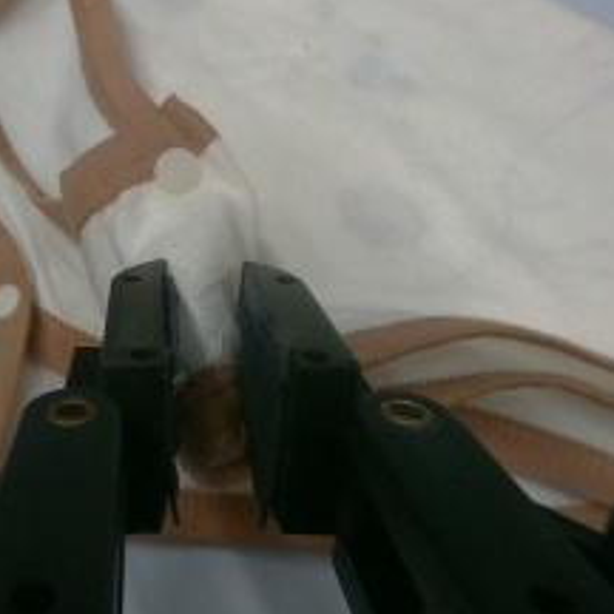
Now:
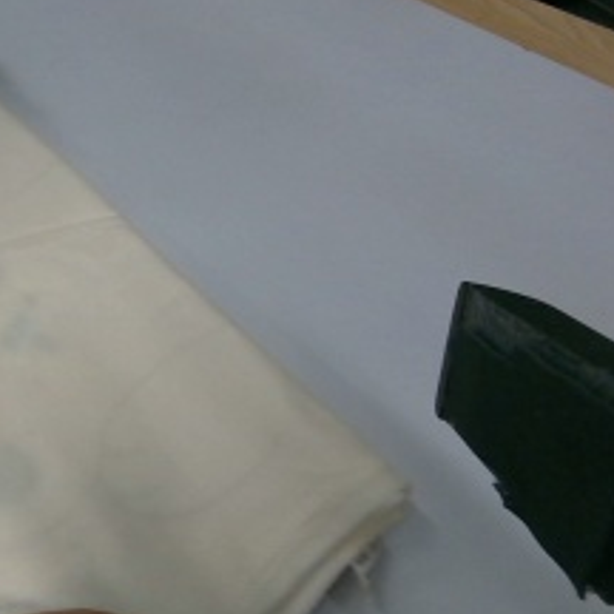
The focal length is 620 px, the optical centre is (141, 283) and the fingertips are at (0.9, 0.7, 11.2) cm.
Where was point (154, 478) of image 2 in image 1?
[581, 234]
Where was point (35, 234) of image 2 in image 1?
out of view
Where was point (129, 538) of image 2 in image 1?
[562, 292]
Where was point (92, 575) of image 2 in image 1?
[522, 322]
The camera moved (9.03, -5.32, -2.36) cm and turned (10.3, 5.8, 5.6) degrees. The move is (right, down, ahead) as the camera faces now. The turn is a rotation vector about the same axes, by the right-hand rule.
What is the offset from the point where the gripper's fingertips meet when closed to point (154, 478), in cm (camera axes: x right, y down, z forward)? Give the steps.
Same point in image 1: (581, 234)
Lens distortion: small
Corrected for the turn = (581, 234) rotated by (-10.3, -5.8, -5.6) degrees = (490, 308)
Disparity in x = 490 - 154 = 336 px
Pixels from centre = 490 - 141 = 349 px
Depth = (focal length · move right - pixels from centre · move ahead) / disparity = (620 · 9.03 - 349 · (-2.36)) / 336 = (5598.6 - (-823.64)) / 336 = 6422.24 / 336 = 19.1 cm
Right of the camera = (x - centre x) · depth / focal length = (154 - 141) · 19.1 / 620 = 0.4 cm
Down from the camera = (y - centre y) · depth / focal length = (478 - 283) · 19.1 / 620 = 6.0 cm
Offset = (right, down, depth) - fingertips = (0.4, 6.0, 19.1) - (0.9, 0.7, 11.2) = (-0.5, 5.3, 7.9) cm
Between the fingers? no
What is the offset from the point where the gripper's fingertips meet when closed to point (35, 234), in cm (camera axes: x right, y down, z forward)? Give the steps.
Same point in image 1: out of view, so can't triangulate
Estimated depth ≈ 26.0 cm
Right of the camera = (x - centre x) · depth / focal length = (35 - 141) · 26.0 / 620 = -4.4 cm
Down from the camera = (y - centre y) · depth / focal length = (234 - 283) · 26.0 / 620 = -2.1 cm
Offset = (right, down, depth) - fingertips = (-4.4, -2.1, 26.0) - (0.9, 0.7, 11.2) = (-5.3, -2.8, 14.8) cm
Between the fingers? no
